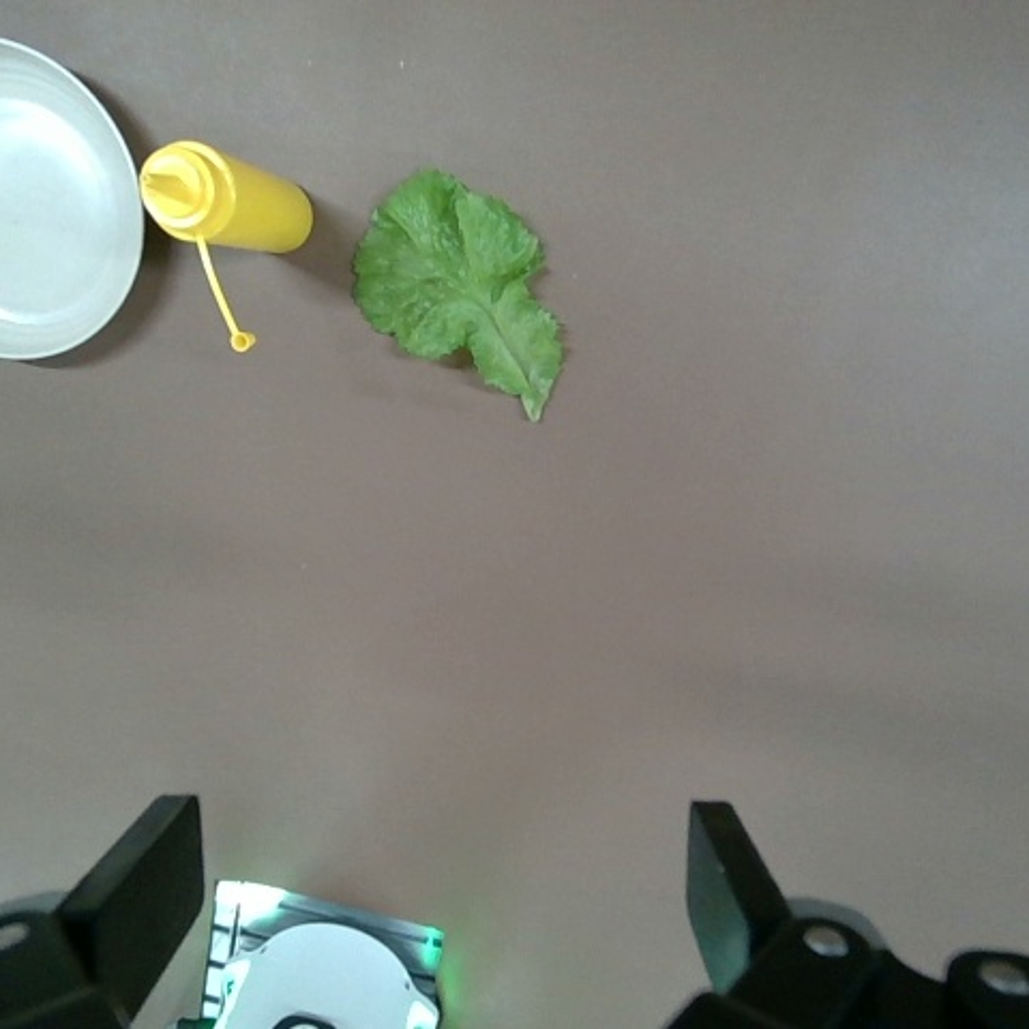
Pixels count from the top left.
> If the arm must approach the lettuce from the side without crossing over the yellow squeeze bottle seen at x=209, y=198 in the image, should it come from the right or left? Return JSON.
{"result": "right"}
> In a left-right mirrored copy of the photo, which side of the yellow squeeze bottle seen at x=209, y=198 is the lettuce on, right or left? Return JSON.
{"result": "left"}
